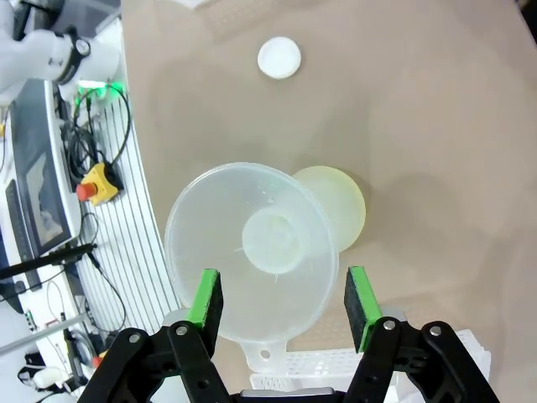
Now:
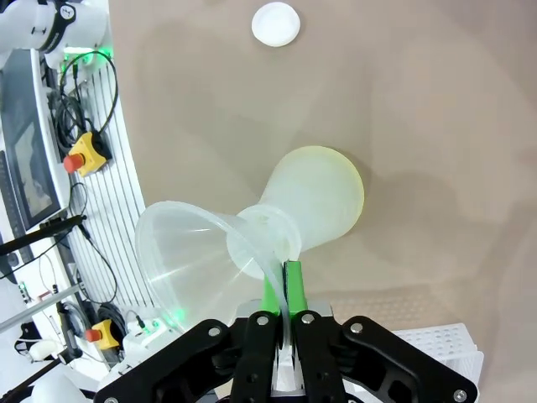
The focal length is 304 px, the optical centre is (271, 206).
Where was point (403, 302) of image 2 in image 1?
[408, 312]
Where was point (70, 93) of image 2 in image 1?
[82, 125]
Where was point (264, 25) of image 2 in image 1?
[269, 59]
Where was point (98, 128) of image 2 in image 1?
[110, 160]
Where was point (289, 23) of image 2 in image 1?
[291, 56]
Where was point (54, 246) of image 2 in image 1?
[63, 272]
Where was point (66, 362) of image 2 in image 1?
[71, 390]
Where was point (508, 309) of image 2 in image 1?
[511, 311]
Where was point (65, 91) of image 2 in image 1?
[78, 122]
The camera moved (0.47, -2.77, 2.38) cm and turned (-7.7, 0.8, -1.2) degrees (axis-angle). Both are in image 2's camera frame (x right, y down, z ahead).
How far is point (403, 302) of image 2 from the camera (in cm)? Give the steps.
In image 1: (408, 312)
Lens distortion: too large to triangulate
Depth by eye: about 33.3 cm
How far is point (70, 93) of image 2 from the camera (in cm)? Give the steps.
In image 1: (82, 125)
Lens distortion: too large to triangulate
Depth by eye: about 60.9 cm
